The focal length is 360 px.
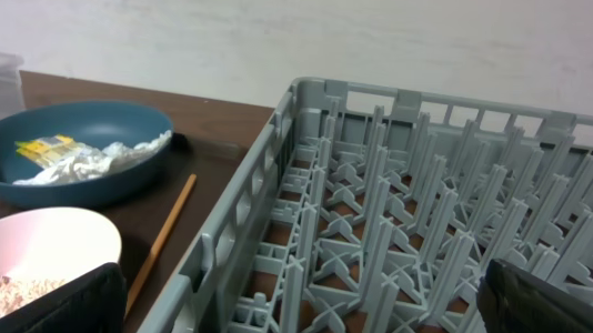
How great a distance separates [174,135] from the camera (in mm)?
485

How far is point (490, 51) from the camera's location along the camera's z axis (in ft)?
1.736

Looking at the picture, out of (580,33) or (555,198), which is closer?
(555,198)

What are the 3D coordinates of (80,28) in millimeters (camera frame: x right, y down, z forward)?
(-379, -243, 624)

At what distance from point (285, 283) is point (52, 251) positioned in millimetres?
203

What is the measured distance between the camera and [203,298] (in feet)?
0.689

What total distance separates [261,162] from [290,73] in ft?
1.058

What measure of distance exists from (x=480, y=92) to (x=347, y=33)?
0.228m

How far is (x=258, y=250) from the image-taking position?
1.058 ft

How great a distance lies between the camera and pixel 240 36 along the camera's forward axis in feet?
1.906

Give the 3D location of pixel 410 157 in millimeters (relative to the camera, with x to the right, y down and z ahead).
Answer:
(142, -12, 451)

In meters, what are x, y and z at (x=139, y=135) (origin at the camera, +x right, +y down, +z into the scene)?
(-0.204, -0.040, 0.467)

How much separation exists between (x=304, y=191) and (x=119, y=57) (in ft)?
1.516

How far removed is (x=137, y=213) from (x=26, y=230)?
9.7cm

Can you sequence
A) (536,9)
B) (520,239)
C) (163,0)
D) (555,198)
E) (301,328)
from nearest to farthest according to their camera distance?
(301,328)
(555,198)
(520,239)
(536,9)
(163,0)

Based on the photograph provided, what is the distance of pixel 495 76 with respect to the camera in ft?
1.787

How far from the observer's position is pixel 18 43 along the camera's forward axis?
2.172ft

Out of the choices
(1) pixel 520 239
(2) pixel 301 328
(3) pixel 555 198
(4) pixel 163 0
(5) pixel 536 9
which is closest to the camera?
(2) pixel 301 328

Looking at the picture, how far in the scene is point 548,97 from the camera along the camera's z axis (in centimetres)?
54.6

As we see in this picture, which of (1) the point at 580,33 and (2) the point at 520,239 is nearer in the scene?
(2) the point at 520,239

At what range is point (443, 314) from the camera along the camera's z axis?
0.904 ft

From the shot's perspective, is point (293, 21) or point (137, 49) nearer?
point (293, 21)

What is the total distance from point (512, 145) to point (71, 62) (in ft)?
2.431
